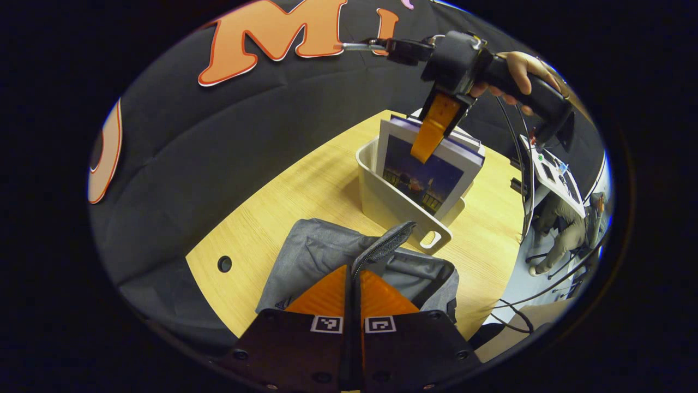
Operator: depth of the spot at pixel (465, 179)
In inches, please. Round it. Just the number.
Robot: 8
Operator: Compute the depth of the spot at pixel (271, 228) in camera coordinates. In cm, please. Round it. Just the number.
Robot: 45
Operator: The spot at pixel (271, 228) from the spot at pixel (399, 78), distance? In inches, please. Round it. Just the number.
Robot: 37
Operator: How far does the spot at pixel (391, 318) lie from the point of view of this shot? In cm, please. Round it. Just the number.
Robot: 7
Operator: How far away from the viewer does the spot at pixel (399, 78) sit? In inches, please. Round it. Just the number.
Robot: 25
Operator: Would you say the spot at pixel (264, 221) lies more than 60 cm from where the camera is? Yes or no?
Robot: No.
